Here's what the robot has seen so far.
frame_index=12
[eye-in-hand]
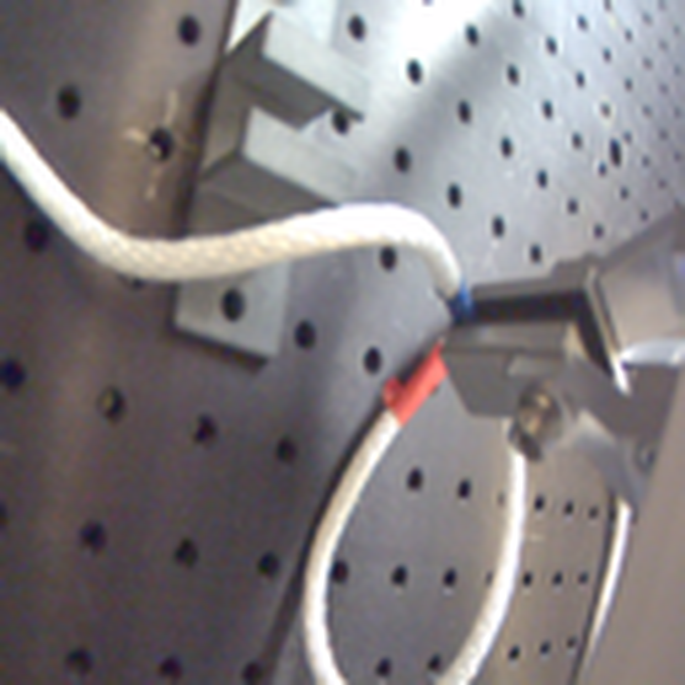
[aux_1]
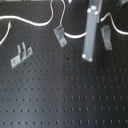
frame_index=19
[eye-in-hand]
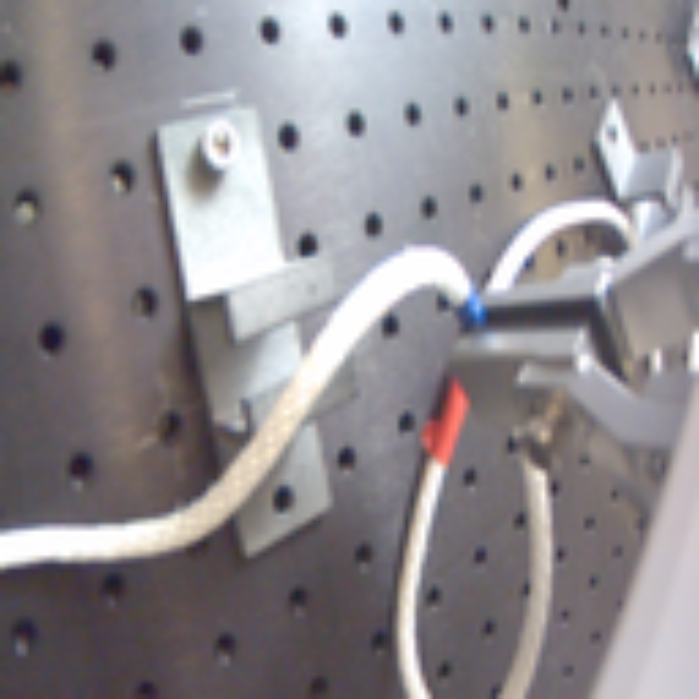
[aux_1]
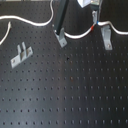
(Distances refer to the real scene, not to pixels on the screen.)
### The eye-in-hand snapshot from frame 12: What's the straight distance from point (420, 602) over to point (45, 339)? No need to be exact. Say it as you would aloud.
Fourteen centimetres.

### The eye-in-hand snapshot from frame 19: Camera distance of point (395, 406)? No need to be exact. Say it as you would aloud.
Eighteen centimetres.

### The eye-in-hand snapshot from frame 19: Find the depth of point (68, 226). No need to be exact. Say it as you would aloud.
Thirteen centimetres.

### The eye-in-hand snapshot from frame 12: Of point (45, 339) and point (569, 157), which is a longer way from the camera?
Point (569, 157).

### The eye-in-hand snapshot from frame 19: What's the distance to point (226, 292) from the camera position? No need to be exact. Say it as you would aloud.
Twelve centimetres.

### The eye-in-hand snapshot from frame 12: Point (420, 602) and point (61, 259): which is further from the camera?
Point (420, 602).

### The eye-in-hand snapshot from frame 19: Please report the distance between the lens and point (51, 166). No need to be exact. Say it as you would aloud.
Twelve centimetres.

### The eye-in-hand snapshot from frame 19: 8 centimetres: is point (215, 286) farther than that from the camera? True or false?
True.

